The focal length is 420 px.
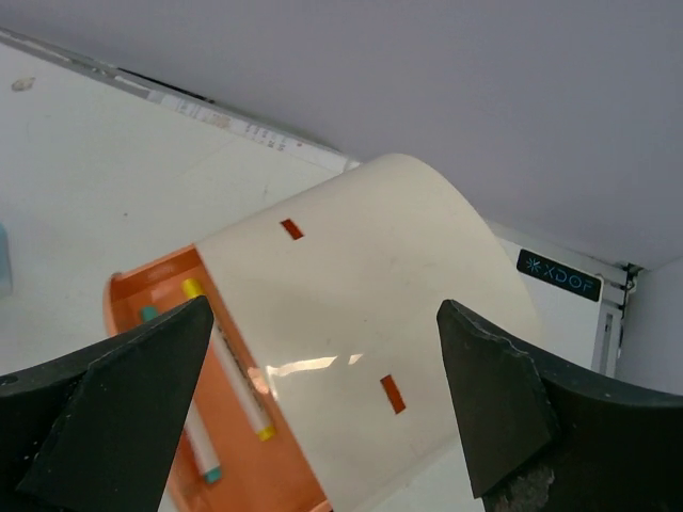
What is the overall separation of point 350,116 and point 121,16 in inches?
12.60

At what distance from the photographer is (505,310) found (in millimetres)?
247

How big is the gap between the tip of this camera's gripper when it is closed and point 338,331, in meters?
0.081

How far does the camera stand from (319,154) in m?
0.584

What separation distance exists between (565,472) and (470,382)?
0.157 feet

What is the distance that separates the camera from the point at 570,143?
0.433 m

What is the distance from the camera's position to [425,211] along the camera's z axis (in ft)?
0.871

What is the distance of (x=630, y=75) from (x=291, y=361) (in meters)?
0.369

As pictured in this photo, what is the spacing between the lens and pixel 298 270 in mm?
240

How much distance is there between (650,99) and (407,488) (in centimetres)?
43.1

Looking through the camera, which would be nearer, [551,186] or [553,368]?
[553,368]

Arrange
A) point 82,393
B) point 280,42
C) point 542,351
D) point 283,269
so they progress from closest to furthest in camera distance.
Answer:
point 82,393 → point 542,351 → point 283,269 → point 280,42

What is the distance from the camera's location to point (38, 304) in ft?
1.524

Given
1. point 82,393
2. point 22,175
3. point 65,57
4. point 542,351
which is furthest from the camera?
point 65,57

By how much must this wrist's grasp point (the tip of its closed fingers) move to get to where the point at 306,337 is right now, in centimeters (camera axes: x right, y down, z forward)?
(-1.2, 2.4, 7.4)

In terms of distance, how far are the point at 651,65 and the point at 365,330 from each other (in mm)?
331

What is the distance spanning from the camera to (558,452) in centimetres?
7.1

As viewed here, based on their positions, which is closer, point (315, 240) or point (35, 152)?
point (315, 240)

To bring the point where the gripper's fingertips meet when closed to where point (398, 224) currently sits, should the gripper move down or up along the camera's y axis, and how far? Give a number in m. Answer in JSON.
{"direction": "up", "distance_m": 0.040}

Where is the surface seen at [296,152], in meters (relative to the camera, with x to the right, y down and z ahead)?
(-0.064, -0.153, 0.581)

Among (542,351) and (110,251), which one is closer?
(542,351)

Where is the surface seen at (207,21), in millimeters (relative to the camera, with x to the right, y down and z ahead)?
(-157, -281, 483)

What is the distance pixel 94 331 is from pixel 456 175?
47.1 centimetres

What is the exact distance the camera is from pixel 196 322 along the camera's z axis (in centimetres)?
13.8

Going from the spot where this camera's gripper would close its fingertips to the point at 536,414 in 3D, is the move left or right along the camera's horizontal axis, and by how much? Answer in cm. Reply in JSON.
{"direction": "right", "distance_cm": 4.3}

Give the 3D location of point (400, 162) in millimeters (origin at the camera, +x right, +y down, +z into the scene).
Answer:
(44, -74, 309)

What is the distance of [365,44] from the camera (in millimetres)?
429
